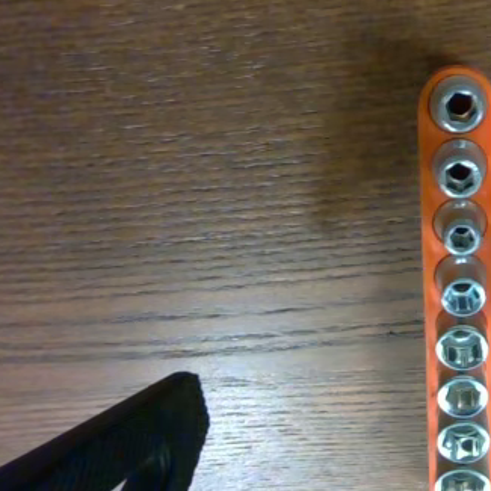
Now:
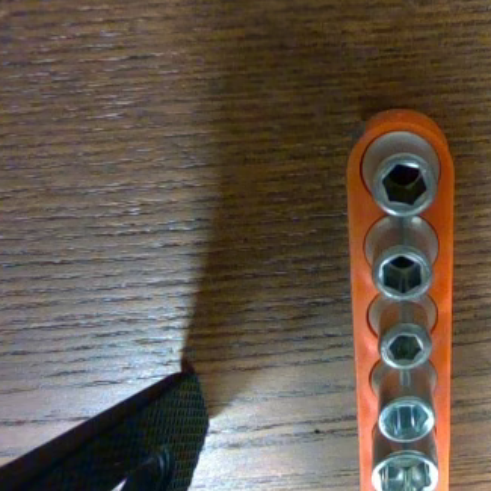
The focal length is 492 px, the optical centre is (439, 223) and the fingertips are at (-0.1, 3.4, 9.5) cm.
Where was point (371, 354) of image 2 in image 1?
[435, 254]
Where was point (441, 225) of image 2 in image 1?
[489, 146]
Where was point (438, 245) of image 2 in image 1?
[487, 163]
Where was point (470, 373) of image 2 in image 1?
out of view
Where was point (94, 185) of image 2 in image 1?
[234, 129]
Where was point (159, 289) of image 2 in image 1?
[275, 210]
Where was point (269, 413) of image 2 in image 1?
[354, 315]
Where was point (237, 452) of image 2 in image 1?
[328, 349]
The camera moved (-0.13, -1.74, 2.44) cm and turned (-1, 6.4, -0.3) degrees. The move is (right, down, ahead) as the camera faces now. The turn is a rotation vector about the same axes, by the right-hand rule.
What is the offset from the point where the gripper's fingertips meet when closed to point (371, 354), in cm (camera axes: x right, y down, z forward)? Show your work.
Match in image 1: (435, 254)
Lens distortion: small
Without the rotation = (435, 254) rotated by (1, -6.4, 0.3) degrees = (380, 245)
Shift in y = 245 - 354 = -109 px
Pixels from centre = 245 - 223 = 22 px
Depth = (focal length * move down - pixels from centre * move ahead) / shift = (492 * (-1.74) - 22 * 2.44) / (-109) = (-856.08 - 53.68) / (-109) = -909.76 / (-109) = 8.3 cm
Right of the camera = (x - centre x) * depth / focal length = (371 - 439) * 8.3 / 492 = -1.1 cm
Down from the camera = (y - centre y) * depth / focal length = (354 - 223) * 8.3 / 492 = 2.2 cm
From the fingertips = (right, down, depth) - fingertips = (-1.1, 2.2, 8.3) - (-0.1, 3.4, 9.5) = (-1.0, -1.2, -1.2) cm
Would the fingertips close on that exact spot? maybe
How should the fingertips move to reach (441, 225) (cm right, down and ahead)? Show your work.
Match in image 1: (489, 146)
Lens distortion: small
Without the rotation = (489, 146) rotated by (1, -6.4, 0.3) degrees = (434, 138)
Shift in y = 138 - 225 = -87 px
Pixels from centre = 138 - 223 = -85 px
Depth = (focal length * move down - pixels from centre * move ahead) / shift = (492 * (-1.74) - (-85) * 2.44) / (-87) = (-856.08 - (-207.4)) / (-87) = -648.68 / (-87) = 7.5 cm
Right of the camera = (x - centre x) * depth / focal length = (441 - 439) * 7.5 / 492 = 0.0 cm
Down from the camera = (y - centre y) * depth / focal length = (225 - 223) * 7.5 / 492 = 0.0 cm
From the fingertips = (right, down, depth) - fingertips = (0.0, 0.0, 7.5) - (-0.1, 3.4, 9.5) = (0.1, -3.4, -2.0) cm
Would the fingertips close on that exact spot? no
